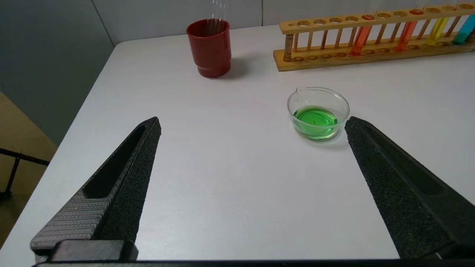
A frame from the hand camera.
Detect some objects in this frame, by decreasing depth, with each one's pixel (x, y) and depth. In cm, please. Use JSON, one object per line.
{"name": "wooden test tube rack", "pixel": [317, 42], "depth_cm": 54.1}
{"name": "test tube", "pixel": [439, 26], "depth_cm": 44.8}
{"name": "red plastic cup", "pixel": [212, 54], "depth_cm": 44.7}
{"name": "test tube", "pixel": [363, 33], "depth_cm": 44.5}
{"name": "test tube", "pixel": [408, 29], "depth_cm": 43.7}
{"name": "glass dish", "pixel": [319, 113], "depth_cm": 38.6}

